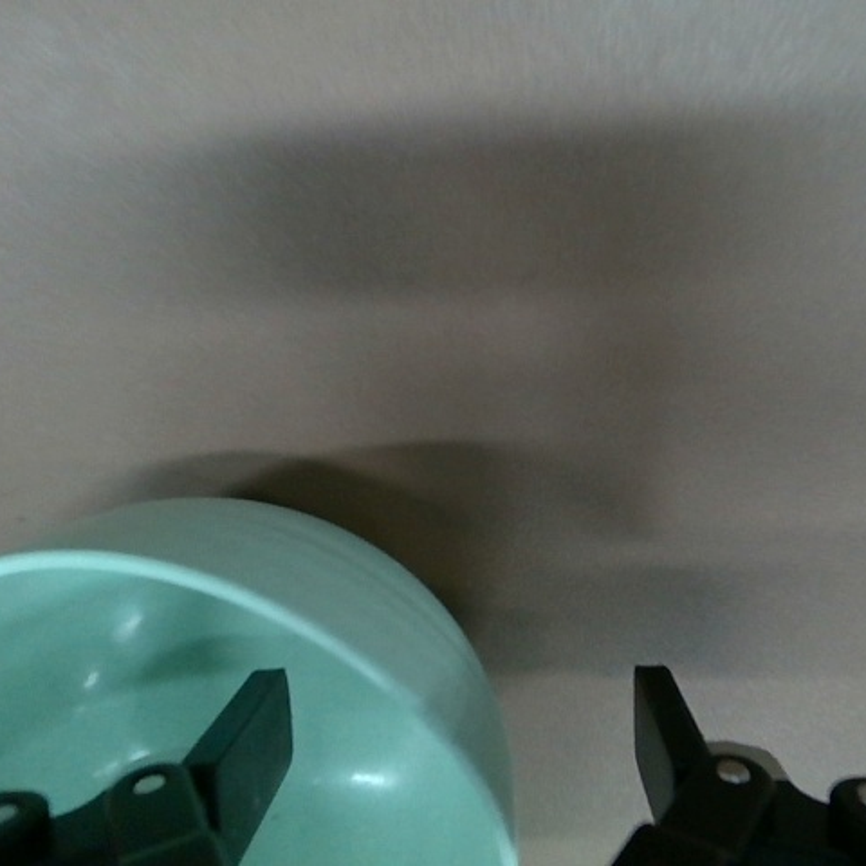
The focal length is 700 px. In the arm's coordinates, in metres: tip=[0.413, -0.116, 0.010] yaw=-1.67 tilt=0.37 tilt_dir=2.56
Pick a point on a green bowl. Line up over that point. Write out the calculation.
Green bowl: at (89, 650)
Where the gripper would land: (479, 629)
Offset right in the picture ≈ -0.099 m
Offset up in the picture ≈ -0.003 m
Picture right, in the arm's axes = (cos(yaw), sin(yaw)) = (cos(-1.67), sin(-1.67)) = (-0.099, -0.995)
Picture up, in the arm's axes = (-sin(yaw), cos(yaw)) = (0.995, -0.099)
Move = offset right × picture right + offset up × picture up = -0.099 × (-0.099, -0.995) + (-0.003) × (0.995, -0.099) = (0.007, 0.099) m
Target = tip + move = (0.413, -0.116) + (0.007, 0.099) = (0.420, -0.017) m
Distance to move = √(0.007² + 0.099²) = 0.099 m
Lined up already (within 0.02 m)? 0.099 ≥ 0.02, so no
